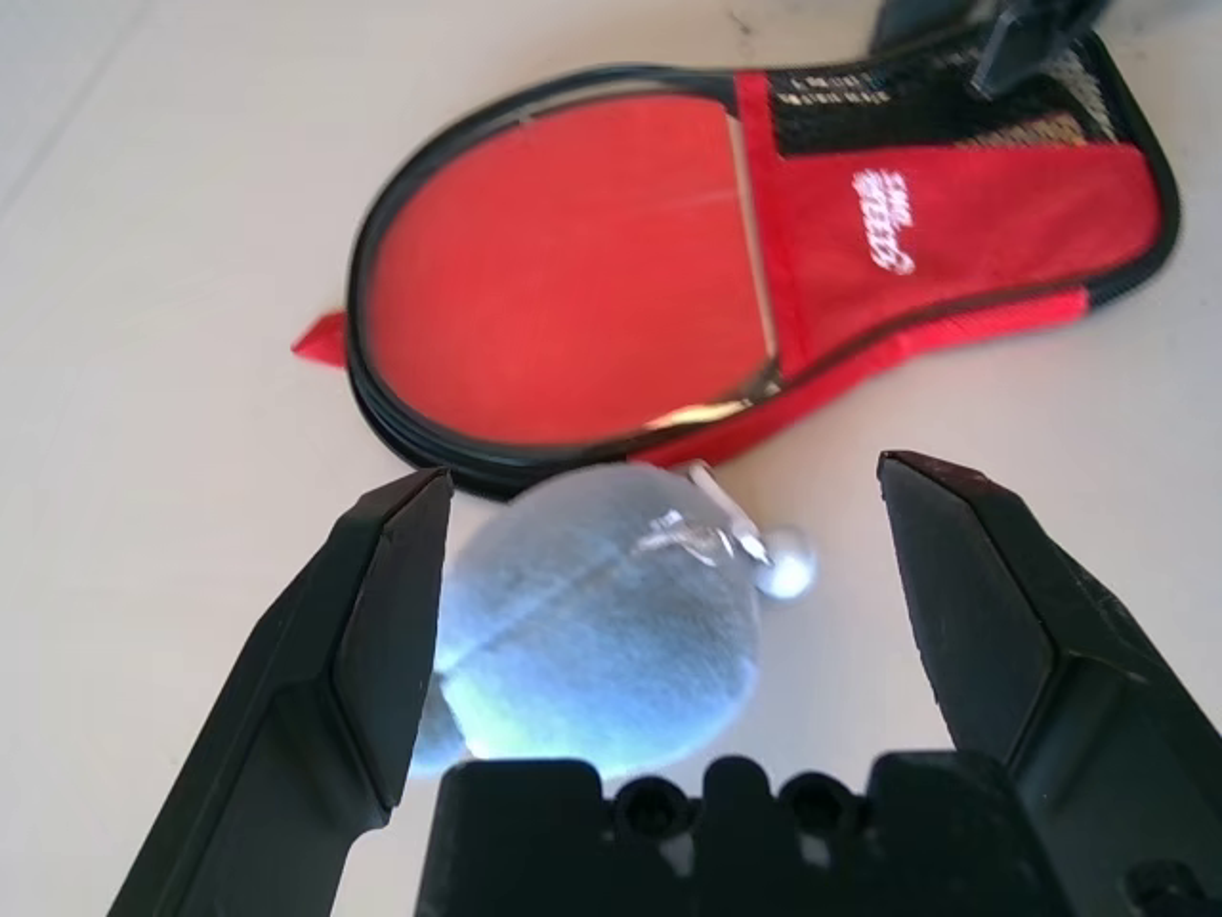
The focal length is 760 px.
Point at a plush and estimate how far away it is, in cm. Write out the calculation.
Position in the image: (600, 621)
Edges: (611, 776), (614, 467)
Span in the image = sqrt((614 - 611)**2 + (776 - 467)**2) = 309 px
Actual span ~ 7.8 cm
Distance from the camera = focal length * actual span / span in the image = 760 * 7.8 / 309 = 19.2 cm
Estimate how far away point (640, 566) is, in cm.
17.9
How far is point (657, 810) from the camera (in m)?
0.066
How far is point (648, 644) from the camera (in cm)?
17.6
